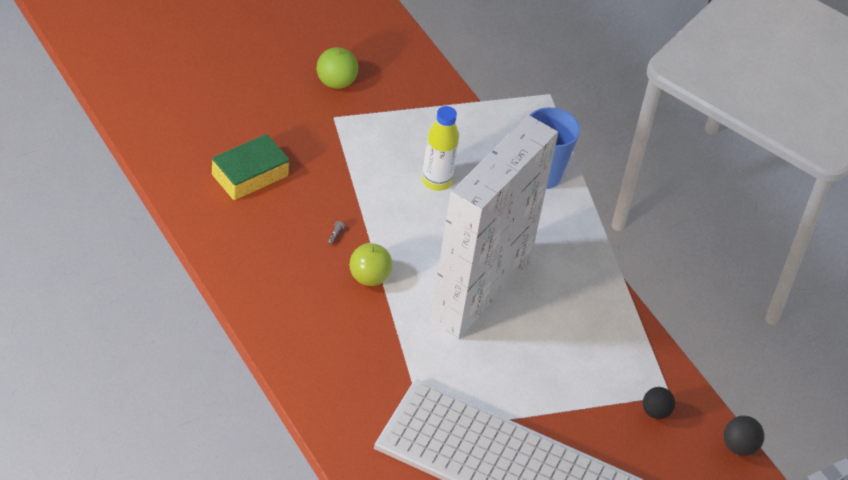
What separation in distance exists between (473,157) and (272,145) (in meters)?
0.32

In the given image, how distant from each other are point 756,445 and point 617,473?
0.20 m

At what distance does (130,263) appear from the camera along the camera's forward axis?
386.4 centimetres

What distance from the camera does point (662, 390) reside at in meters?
2.71

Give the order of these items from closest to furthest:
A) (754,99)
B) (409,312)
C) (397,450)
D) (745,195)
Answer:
1. (397,450)
2. (409,312)
3. (754,99)
4. (745,195)

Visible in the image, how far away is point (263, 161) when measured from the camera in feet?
9.60

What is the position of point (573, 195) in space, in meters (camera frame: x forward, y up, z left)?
(2.995, 0.069, -0.233)

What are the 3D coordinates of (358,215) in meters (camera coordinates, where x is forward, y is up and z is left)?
(2.926, 0.037, 0.100)

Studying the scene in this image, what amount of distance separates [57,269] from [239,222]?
1.05 meters

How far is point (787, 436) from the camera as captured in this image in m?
3.74

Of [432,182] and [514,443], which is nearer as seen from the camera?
[514,443]

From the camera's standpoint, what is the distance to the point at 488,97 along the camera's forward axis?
4.28m

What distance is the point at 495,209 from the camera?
2.62 m

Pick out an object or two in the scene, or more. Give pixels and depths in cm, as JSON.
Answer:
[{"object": "bottle", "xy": [441, 150], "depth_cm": 290.5}]

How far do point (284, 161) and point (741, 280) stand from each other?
138.8cm

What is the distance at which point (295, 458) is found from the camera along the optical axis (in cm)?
359.6

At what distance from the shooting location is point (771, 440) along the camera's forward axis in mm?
3730

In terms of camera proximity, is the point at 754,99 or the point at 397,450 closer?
the point at 397,450
